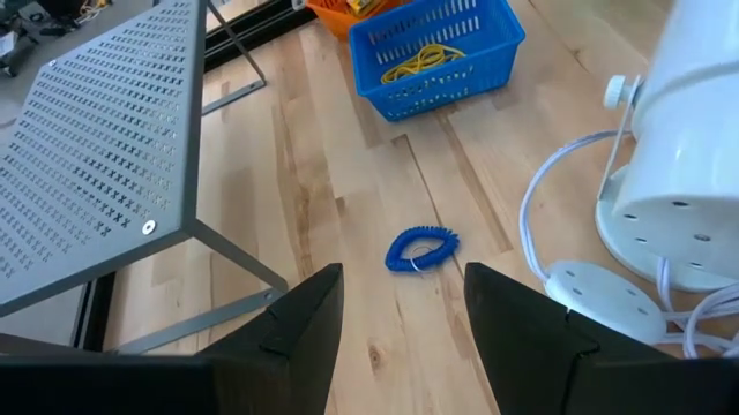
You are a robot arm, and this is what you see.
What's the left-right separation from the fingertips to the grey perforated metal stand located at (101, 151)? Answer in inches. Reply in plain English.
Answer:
The lateral shift required before the jaws line up with the grey perforated metal stand located at (101, 151) is 8.9 inches to the left.
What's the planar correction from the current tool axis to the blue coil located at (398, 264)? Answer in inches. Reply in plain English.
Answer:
In the gripper's frame, pointing the fingers straight at the blue coil located at (398, 264) calls for a shift of 0.4 inches to the right and 3.5 inches down.
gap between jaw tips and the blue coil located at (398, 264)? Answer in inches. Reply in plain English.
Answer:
From the end effector fingertips to the blue coil located at (398, 264) it is 7.7 inches.
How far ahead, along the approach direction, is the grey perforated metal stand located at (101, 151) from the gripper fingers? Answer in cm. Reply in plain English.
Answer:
In the gripper's forward direction, the gap from the tips to the grey perforated metal stand located at (101, 151) measures 19.3 centimeters.
